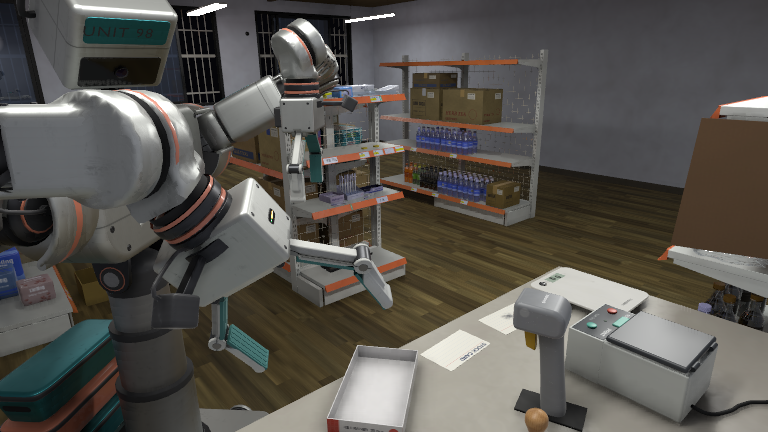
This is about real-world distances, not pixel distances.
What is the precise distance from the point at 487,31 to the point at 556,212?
10.879ft

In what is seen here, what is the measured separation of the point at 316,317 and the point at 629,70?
4751 mm

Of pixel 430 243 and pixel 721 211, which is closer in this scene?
pixel 721 211

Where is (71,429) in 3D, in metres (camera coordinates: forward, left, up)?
(1.053, 0.691, -0.472)

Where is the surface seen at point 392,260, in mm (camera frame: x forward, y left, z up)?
(3305, -59, -309)

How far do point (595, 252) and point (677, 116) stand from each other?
2518mm

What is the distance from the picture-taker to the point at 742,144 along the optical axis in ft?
3.78

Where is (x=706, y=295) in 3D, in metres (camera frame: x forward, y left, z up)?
(3.052, -2.066, -0.509)

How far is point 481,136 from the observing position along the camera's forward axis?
7297 millimetres

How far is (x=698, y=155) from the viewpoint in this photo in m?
1.23

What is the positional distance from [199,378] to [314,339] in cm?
61.3

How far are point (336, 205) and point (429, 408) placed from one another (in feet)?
7.37

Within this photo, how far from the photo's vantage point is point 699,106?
5.04 metres

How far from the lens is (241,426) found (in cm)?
123.2

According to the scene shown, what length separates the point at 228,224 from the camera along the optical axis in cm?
37.3

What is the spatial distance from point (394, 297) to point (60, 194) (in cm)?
284.0

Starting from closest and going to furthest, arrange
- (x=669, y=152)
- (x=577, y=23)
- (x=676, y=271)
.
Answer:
(x=676, y=271), (x=669, y=152), (x=577, y=23)

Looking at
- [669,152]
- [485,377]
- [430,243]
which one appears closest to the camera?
[485,377]

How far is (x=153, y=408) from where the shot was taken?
103.4 centimetres

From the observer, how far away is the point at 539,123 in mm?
4368

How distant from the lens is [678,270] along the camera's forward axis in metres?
3.42

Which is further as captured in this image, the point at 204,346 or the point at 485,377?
the point at 204,346

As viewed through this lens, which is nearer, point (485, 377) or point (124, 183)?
point (124, 183)
